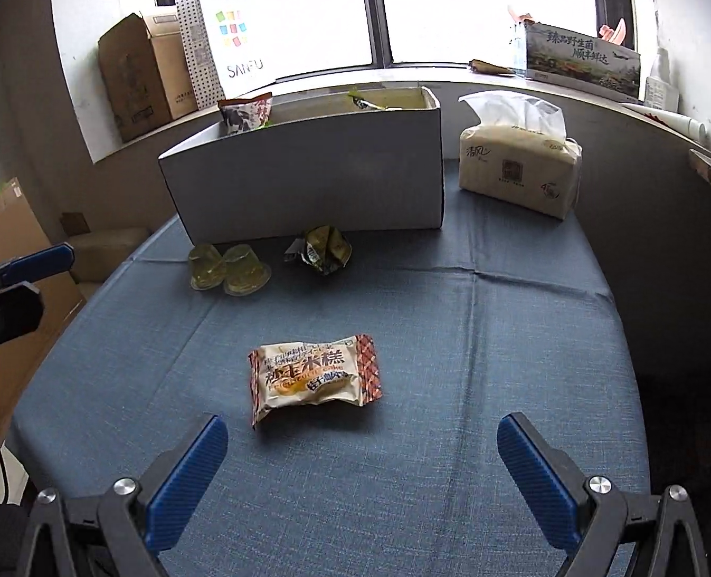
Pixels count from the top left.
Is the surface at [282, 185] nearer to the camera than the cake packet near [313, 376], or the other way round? The cake packet near [313, 376]
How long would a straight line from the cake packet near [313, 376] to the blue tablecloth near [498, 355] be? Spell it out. Twelve centimetres
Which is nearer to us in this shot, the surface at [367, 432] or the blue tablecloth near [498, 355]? The surface at [367, 432]
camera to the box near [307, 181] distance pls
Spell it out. Twenty-nine centimetres
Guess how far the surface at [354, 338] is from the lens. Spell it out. Twenty-one centimetres
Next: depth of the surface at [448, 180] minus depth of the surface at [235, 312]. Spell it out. Fourteen centimetres
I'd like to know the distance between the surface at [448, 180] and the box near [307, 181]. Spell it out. Twenty centimetres
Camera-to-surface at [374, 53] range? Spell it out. Eighty-three centimetres
